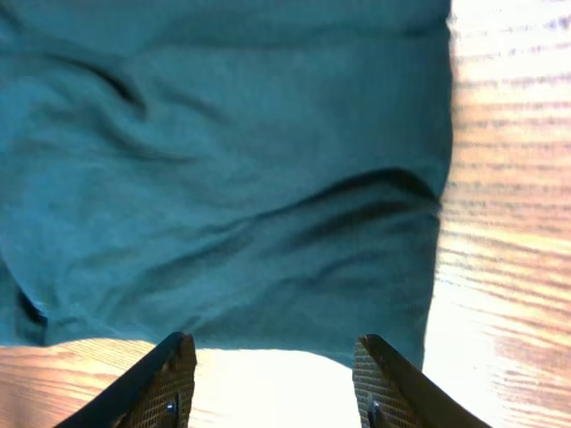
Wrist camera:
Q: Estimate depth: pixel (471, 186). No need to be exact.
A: 7 inches, roughly.
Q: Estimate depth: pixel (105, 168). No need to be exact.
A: 8 inches, roughly.
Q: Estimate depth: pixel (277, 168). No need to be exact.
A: 7 inches, roughly.
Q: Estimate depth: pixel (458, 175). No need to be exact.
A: 7 inches, roughly.
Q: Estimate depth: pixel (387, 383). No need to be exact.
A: 3 inches, roughly.
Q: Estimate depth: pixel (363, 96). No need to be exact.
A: 6 inches, roughly.
